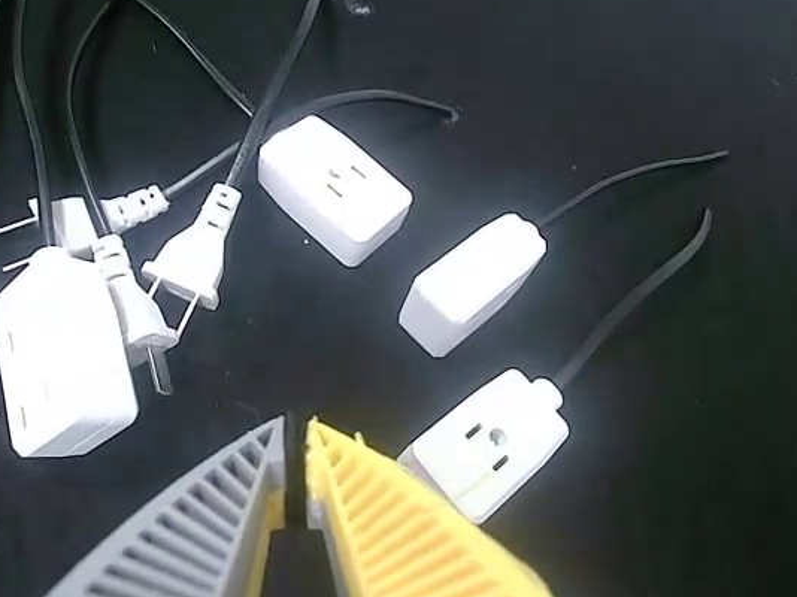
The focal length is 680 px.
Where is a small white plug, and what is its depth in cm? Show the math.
Location: (469, 284)
Endpoints: (410, 333), (535, 227)
Size in pixels = sqrt((535 - 410)^2 + (333 - 227)^2) = 164 px
True size ≈ 5.3 cm
Depth = focal length * true size / size in pixels = 680 * 5.3 / 164 = 22.0 cm
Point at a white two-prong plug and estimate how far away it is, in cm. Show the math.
Location: (148, 336)
Endpoints: (114, 236), (168, 393)
Size in pixels = sqrt((168 - 114)^2 + (393 - 236)^2) = 166 px
True size ≈ 5.0 cm
Depth = focal length * true size / size in pixels = 680 * 5.0 / 166 = 20.5 cm
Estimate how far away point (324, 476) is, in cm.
10.8
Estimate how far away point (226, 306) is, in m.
0.219
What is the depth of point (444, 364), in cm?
22.7
